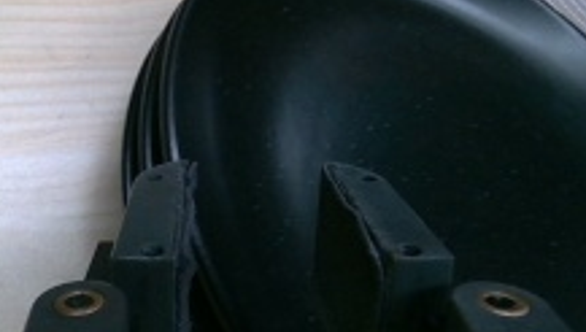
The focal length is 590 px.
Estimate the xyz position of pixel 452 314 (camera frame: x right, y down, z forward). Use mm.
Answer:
(19, 18, 73)

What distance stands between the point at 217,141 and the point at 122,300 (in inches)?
3.88

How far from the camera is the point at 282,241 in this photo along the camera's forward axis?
0.540 ft

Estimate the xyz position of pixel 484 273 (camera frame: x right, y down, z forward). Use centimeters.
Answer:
(6.2, 3.6, 20.2)

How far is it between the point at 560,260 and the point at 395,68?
0.09 meters

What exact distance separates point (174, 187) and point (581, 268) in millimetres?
177

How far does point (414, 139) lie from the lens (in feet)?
0.71

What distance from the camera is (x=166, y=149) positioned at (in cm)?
13.6

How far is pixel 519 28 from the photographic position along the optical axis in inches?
9.93

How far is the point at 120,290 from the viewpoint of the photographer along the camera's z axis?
0.07 meters

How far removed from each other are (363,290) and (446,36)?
0.583 feet

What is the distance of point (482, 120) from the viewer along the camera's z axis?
0.766 ft

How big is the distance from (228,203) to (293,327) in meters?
0.04

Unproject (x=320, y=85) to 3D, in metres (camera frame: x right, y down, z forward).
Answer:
(0.008, -0.027, 0.202)

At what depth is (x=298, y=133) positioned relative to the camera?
0.617 feet

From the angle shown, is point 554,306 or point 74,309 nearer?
point 74,309

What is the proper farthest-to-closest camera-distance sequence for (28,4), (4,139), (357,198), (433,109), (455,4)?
(455,4) > (433,109) > (28,4) > (4,139) > (357,198)

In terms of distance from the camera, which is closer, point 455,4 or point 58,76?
point 58,76

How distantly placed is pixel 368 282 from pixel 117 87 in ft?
0.45

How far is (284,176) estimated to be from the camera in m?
0.18

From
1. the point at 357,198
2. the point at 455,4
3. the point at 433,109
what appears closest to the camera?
the point at 357,198

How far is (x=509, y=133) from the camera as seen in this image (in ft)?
0.77

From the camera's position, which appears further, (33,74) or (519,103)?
(519,103)
